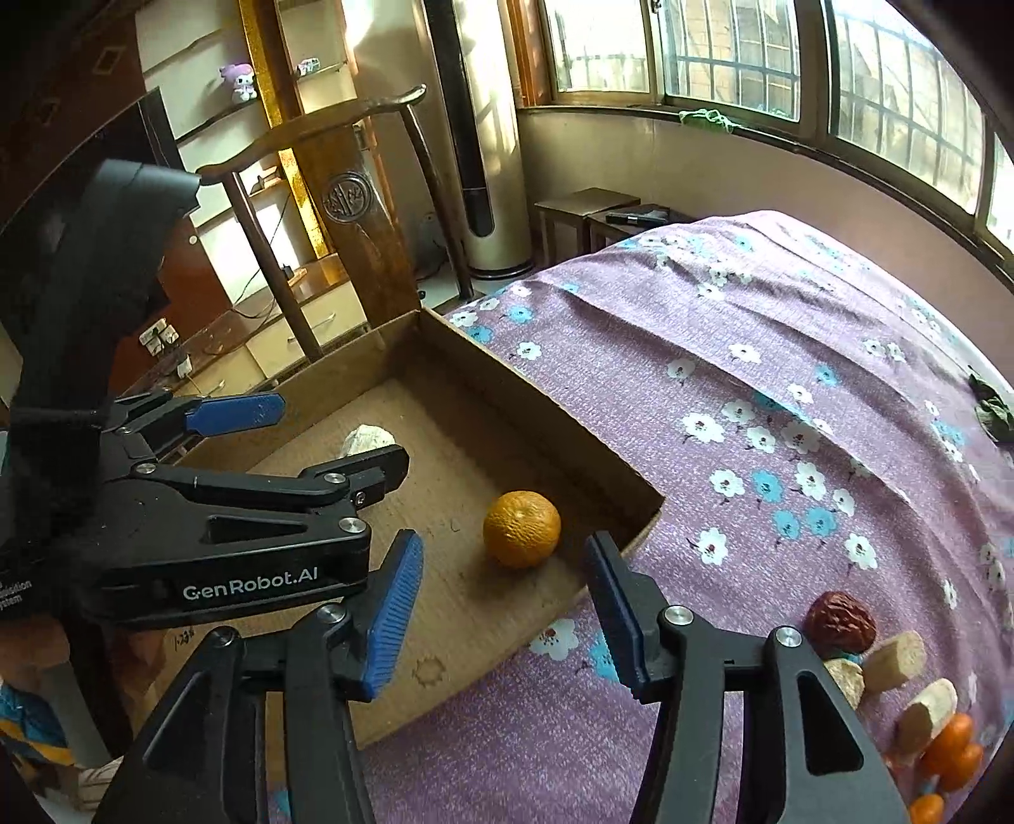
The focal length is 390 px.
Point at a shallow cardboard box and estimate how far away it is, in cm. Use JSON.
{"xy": [552, 406], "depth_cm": 18.6}
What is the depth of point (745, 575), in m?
0.15
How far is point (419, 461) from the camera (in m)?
0.21
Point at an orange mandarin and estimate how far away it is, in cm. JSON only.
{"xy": [521, 528], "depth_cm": 15.8}
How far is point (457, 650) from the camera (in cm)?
15.0
